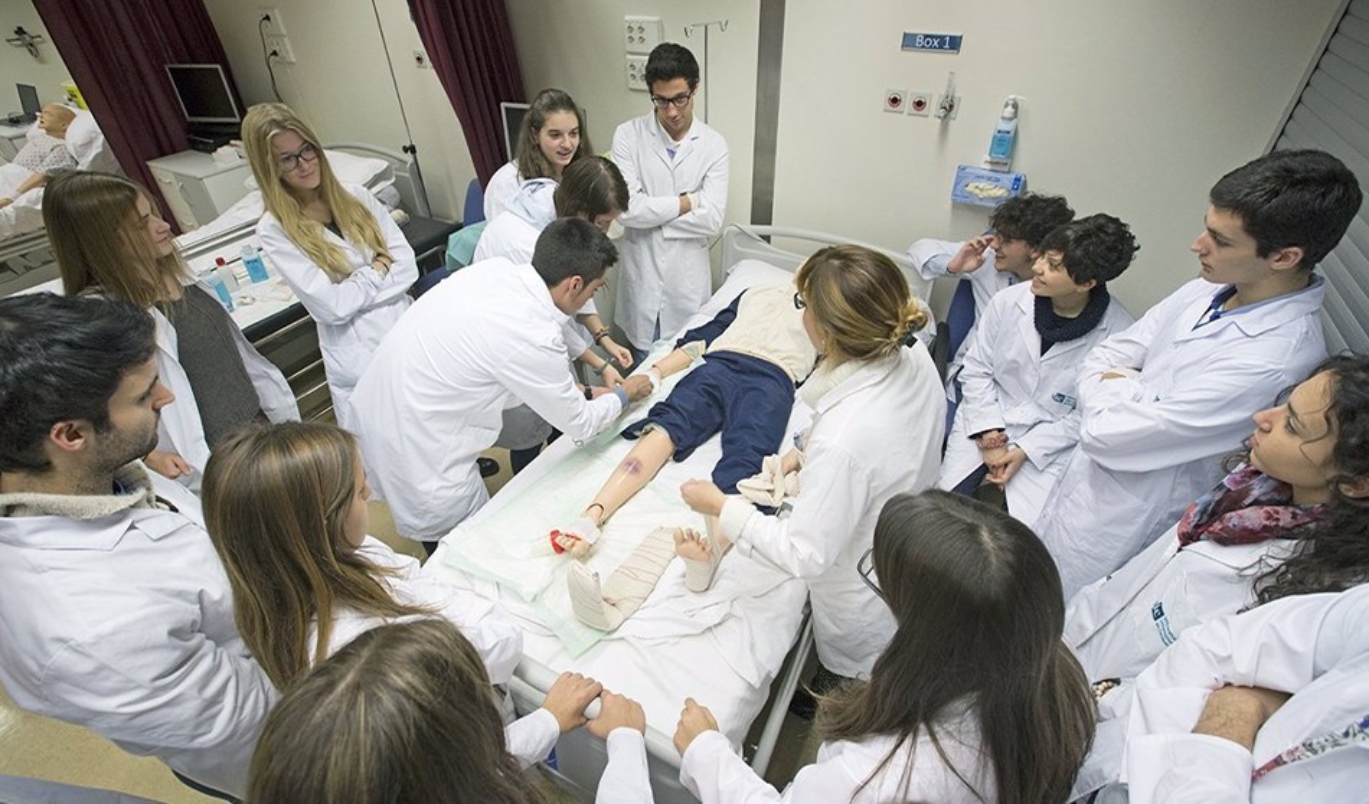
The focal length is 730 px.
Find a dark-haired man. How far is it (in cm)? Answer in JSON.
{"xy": [480, 376], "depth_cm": 173.5}
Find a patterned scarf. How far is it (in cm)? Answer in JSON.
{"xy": [1245, 510], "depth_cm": 121.0}
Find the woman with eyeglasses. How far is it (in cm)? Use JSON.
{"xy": [843, 453], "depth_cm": 131.5}
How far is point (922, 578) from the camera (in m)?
0.959
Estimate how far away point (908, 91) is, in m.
2.444
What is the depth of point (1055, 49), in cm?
219.3
